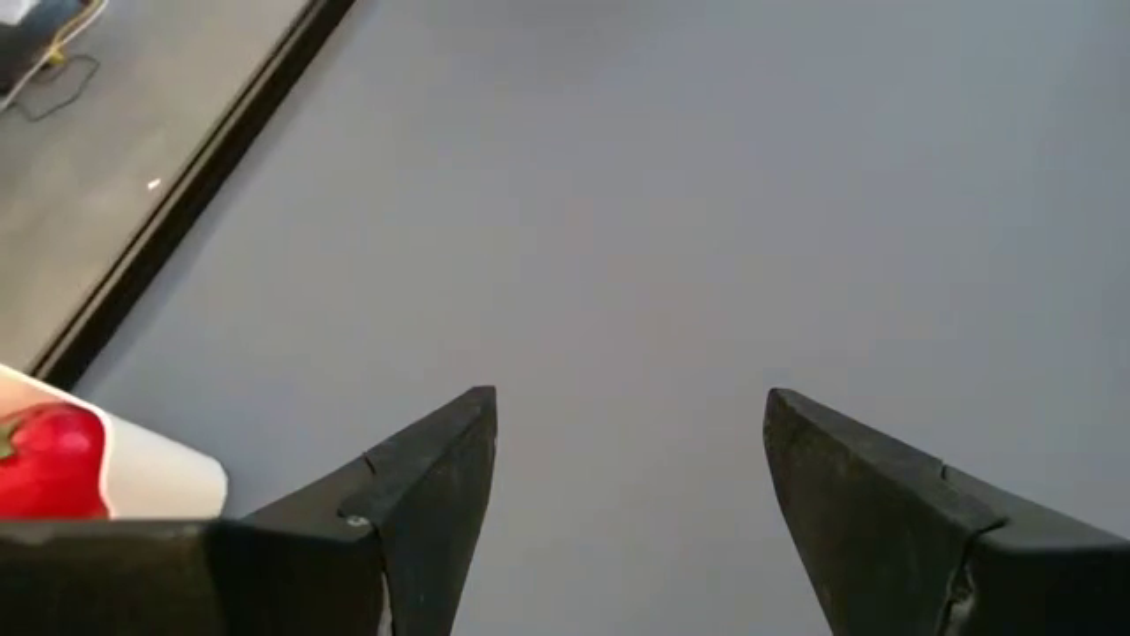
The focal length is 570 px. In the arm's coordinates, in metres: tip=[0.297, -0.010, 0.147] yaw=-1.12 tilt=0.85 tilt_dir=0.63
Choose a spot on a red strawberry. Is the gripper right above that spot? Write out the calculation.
Red strawberry: pixel (53, 433)
Going straight down, the gripper lands at: (670, 534)
Offset right in the picture ≈ -0.272 m
Offset up in the picture ≈ 0.043 m
Picture right, in the arm's axes = (cos(yaw), sin(yaw)) = (cos(-1.12), sin(-1.12)) = (0.436, -0.900)
Picture up, in the arm's axes = (-sin(yaw), cos(yaw)) = (0.900, 0.436)
Move = offset right × picture right + offset up × picture up = -0.272 × (0.436, -0.900) + 0.043 × (0.900, 0.436) = (-0.080, 0.264) m
Target = tip + move = (0.297, -0.010) + (-0.080, 0.264) = (0.217, 0.254) m
Distance to move = √((-0.080)² + 0.264²) = 0.276 m
Lined up (within 0.02 m)? 0.276 ≥ 0.02, so no
